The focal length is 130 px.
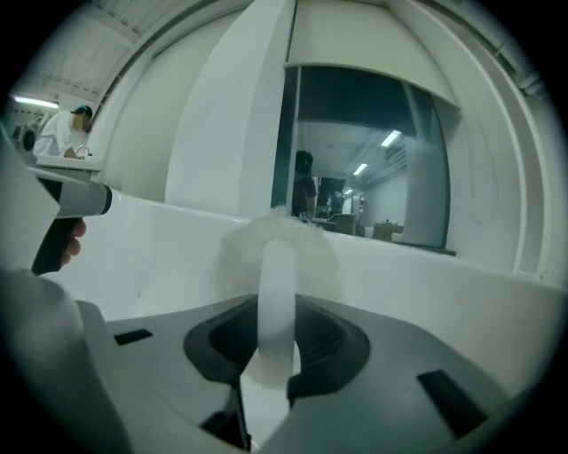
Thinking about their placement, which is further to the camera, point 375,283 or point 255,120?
point 255,120

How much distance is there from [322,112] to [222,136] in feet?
1.988

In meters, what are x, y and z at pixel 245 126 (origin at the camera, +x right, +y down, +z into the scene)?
(-0.067, -0.181, 0.200)

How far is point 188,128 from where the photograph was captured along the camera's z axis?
0.225 m

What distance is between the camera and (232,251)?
12.6cm

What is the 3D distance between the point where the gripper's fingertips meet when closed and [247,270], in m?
0.033

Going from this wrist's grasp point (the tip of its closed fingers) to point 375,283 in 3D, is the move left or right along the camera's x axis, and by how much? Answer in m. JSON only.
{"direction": "right", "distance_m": 0.096}

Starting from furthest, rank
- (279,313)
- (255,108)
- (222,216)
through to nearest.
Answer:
(255,108) > (222,216) > (279,313)

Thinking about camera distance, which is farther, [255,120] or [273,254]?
[255,120]

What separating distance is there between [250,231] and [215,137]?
22.1 centimetres

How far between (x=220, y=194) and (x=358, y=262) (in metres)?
0.227

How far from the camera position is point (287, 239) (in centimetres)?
12.1

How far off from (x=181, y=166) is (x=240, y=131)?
14.9 cm

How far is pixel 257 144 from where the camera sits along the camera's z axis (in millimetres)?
255

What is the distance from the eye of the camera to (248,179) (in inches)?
9.53

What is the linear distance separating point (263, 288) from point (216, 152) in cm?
24.5

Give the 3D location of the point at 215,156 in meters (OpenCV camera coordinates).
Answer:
(-0.126, -0.133, 0.215)

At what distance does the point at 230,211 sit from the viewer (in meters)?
0.217

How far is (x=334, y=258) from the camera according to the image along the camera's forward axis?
4.56 inches

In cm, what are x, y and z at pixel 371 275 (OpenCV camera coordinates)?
(8.4, 4.5, 11.1)

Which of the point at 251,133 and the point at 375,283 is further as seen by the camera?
the point at 251,133

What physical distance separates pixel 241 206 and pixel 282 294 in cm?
17.2

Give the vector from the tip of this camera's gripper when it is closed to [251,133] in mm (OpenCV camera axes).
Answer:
(-53, -233, 114)

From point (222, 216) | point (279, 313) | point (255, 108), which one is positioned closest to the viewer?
point (279, 313)

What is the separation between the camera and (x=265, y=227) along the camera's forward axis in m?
0.126

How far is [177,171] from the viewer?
9.23 inches
